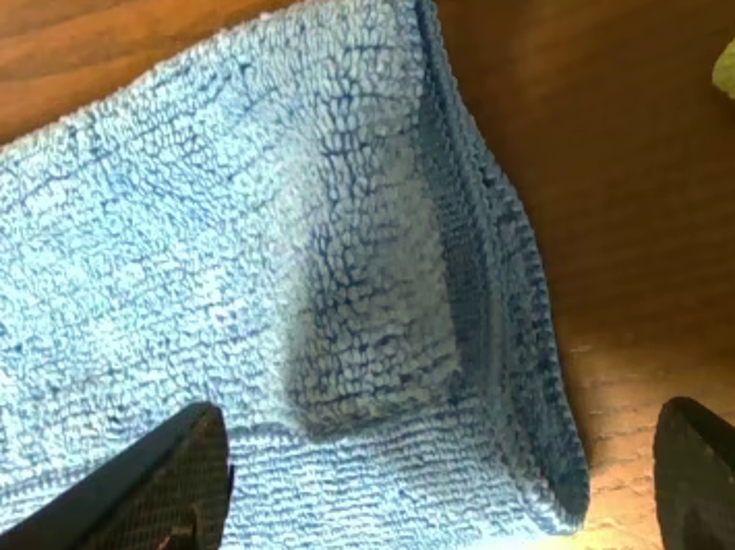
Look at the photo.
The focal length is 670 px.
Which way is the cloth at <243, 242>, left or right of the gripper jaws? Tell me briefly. Left for the cloth at <243, 242>.
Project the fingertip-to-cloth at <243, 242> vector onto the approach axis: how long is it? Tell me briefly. 51 mm along the approach axis.
